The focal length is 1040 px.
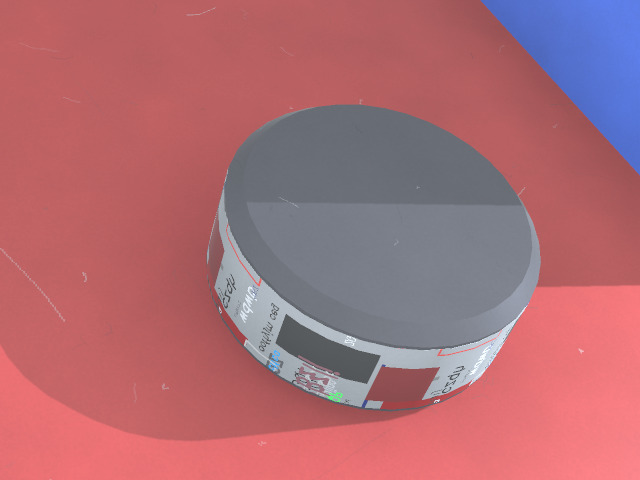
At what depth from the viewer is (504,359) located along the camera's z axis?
289 mm

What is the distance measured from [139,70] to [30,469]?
14.6cm

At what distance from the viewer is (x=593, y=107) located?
37.5 centimetres

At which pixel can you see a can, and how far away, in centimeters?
(369, 256), 25.3 centimeters

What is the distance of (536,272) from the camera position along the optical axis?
10.58 inches

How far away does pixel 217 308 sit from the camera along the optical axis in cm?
27.0

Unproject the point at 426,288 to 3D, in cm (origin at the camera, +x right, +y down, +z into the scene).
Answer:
(2.6, 1.2, 25.1)

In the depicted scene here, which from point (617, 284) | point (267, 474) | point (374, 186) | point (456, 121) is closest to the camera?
point (267, 474)

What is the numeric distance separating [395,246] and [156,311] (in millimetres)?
64

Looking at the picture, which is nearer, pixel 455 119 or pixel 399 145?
pixel 399 145

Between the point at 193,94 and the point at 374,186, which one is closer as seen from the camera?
the point at 374,186

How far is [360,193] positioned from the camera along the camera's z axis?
26.8 cm

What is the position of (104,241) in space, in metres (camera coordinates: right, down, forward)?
(-0.058, 0.000, 0.282)

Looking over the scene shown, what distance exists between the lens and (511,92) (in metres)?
0.377

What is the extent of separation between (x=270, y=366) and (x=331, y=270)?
3.1 centimetres

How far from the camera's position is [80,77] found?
0.324 metres

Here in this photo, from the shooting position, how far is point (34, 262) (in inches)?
10.67

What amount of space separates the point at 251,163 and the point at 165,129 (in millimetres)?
62
